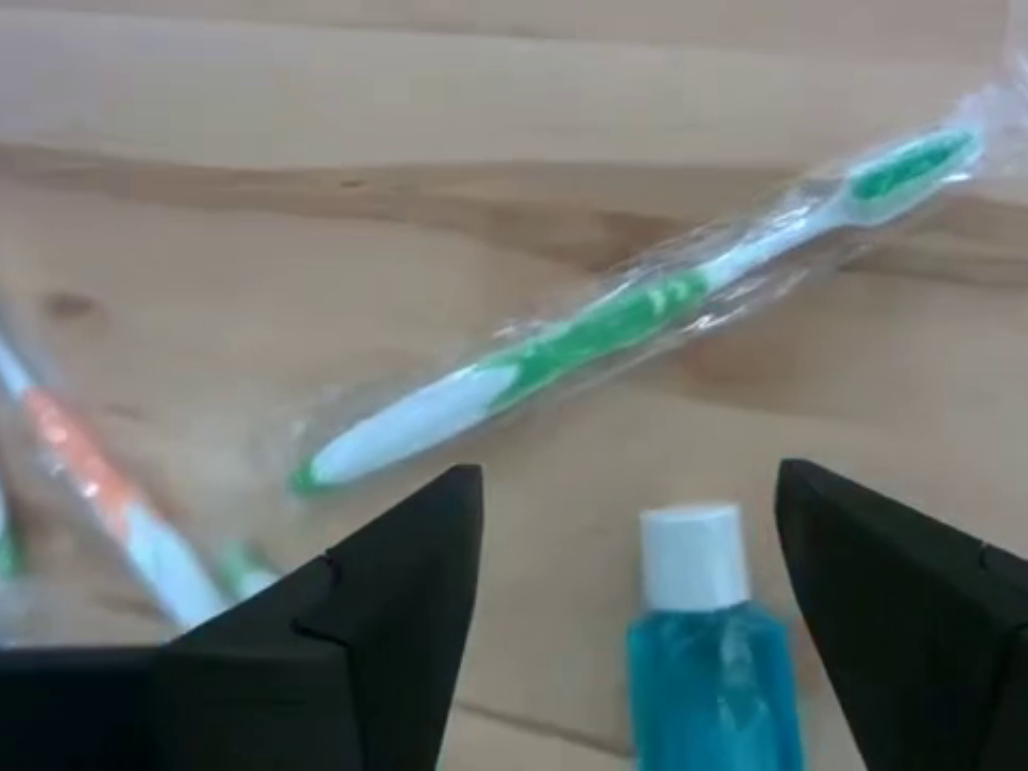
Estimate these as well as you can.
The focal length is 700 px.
the white cap span across (cm): 2
the white cap depth from viewpoint (cm): 15
lens-to-wrapped green toothbrush distance (cm): 17
